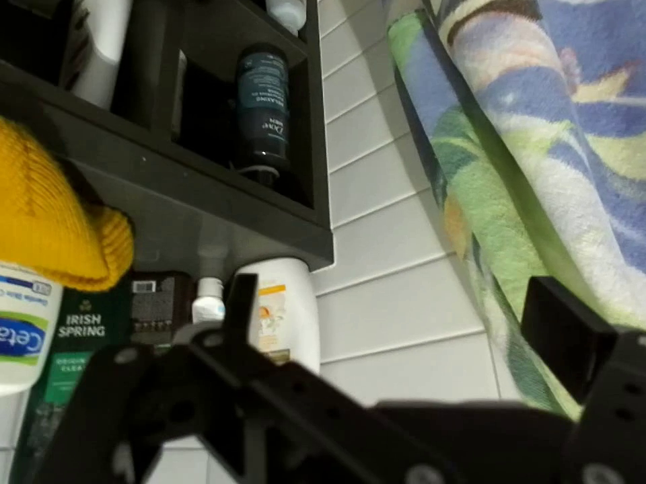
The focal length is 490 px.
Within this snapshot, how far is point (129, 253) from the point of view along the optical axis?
1.391ft

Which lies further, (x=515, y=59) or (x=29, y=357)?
(x=29, y=357)

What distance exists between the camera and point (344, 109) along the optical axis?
62.4 cm

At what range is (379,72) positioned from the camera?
23.56 inches

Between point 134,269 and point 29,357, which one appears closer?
point 29,357

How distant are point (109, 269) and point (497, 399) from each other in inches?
12.94

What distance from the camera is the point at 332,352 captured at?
51.2 cm

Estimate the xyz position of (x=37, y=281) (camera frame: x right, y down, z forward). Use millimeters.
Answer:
(-260, 37, 439)

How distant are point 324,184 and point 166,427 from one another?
1.612 feet

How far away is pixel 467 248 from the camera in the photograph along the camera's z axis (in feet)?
1.110

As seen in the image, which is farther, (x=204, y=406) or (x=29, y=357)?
(x=29, y=357)

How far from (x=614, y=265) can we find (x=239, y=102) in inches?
19.36

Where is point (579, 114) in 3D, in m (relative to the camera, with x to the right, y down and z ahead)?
(0.150, -0.075, 0.295)

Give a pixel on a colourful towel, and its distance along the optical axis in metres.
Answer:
(612,167), 0.278 metres

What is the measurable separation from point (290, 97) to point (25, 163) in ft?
1.312

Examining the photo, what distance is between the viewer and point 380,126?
0.569 m

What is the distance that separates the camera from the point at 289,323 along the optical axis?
496 mm

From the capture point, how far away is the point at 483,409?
0.097 m
